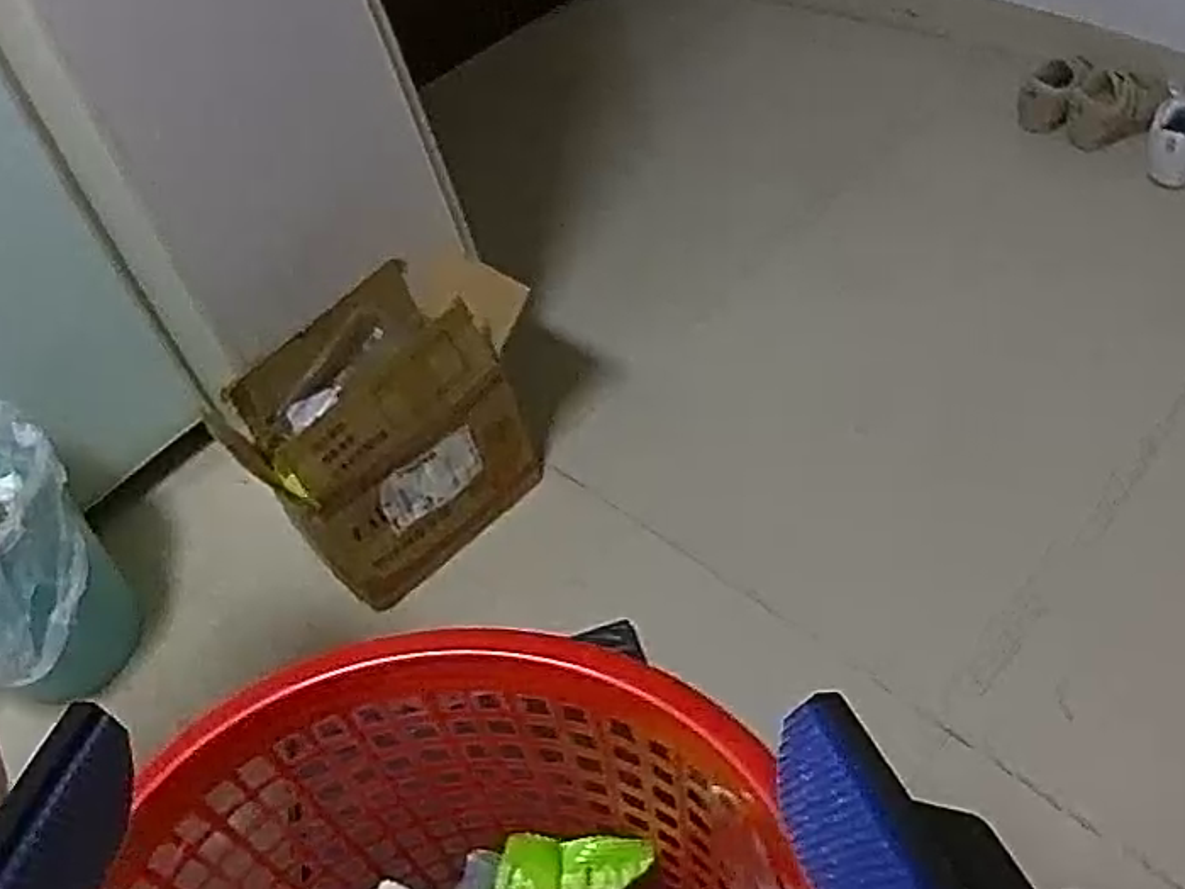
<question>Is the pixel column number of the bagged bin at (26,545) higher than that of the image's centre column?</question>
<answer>no</answer>
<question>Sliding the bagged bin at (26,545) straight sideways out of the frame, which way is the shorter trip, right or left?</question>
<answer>left</answer>
